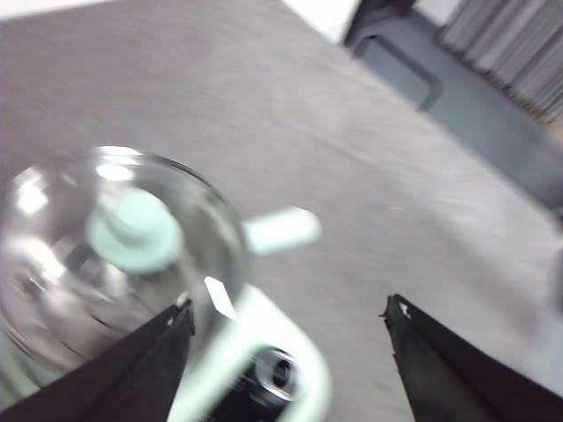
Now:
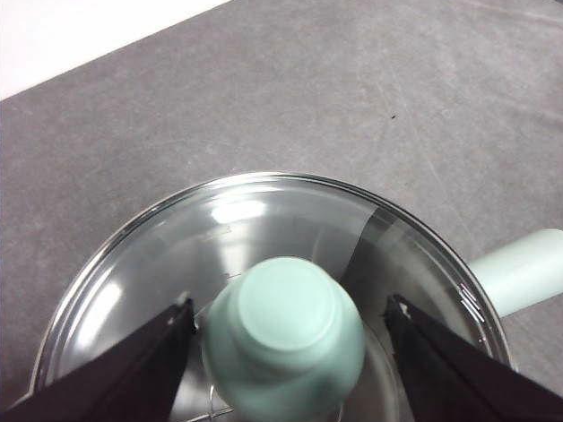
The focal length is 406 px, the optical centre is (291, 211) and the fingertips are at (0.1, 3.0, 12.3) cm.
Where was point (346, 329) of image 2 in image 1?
[168, 229]
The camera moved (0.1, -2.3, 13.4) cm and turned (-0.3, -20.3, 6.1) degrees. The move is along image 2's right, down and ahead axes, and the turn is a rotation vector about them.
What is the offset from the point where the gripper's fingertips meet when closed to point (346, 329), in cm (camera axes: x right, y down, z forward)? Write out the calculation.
Same point in image 1: (168, 229)
Lens distortion: small
Corrected for the turn = (168, 229) rotated by (0.3, 20.3, -6.1) degrees = (318, 231)
Shift in y = 231 - 329 = -98 px
Pixels from centre = 231 - 211 = 20 px
Depth = (focal length · move down - pixels from centre · move ahead) / shift = (406 · (-2.3) - 20 · 13.4) / (-98) = (-933.8 - 268) / (-98) = -1201.8 / (-98) = 12.3 cm
Right of the camera = (x - centre x) · depth / focal length = (346 - 291) · 12.3 / 406 = 1.7 cm
Down from the camera = (y - centre y) · depth / focal length = (329 - 211) · 12.3 / 406 = 3.6 cm
From the fingertips = (right, down, depth) - fingertips = (1.7, 3.6, 12.3) - (0.1, 3.0, 12.3) = (1.6, 0.6, 0.0) cm
Between the fingers? yes
